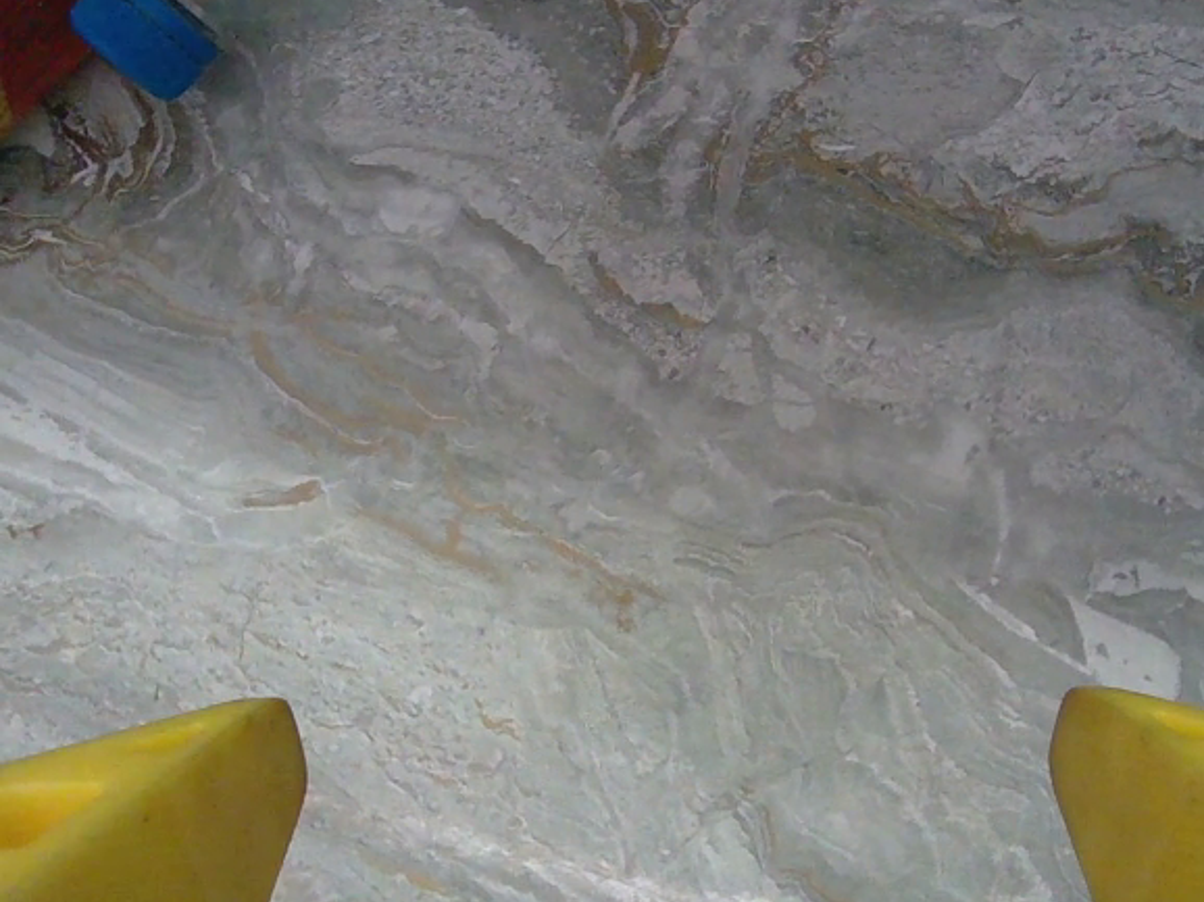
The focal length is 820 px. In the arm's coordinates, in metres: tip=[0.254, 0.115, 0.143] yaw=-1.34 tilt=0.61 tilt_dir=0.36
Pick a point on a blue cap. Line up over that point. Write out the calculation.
Blue cap: pixel (146, 32)
Spot straight below the gripper: (720, 633)
Offset right in the image ≈ -0.147 m
Offset up in the image ≈ 0.162 m
Image right, in the arm's axes = (cos(yaw), sin(yaw)) = (cos(-1.34), sin(-1.34)) = (0.229, -0.973)
Image up, in the arm's axes = (-sin(yaw), cos(yaw)) = (0.973, 0.229)
Move = offset right × image right + offset up × image up = -0.147 × (0.229, -0.973) + 0.162 × (0.973, 0.229) = (0.124, 0.180) m
New position = tip + move = (0.254, 0.115) + (0.124, 0.180) = (0.378, 0.295) m
Distance to move = √(0.124² + 0.180²) = 0.219 m
Lined up to begin with (within 0.02 m)? 0.219 ≥ 0.02, so no
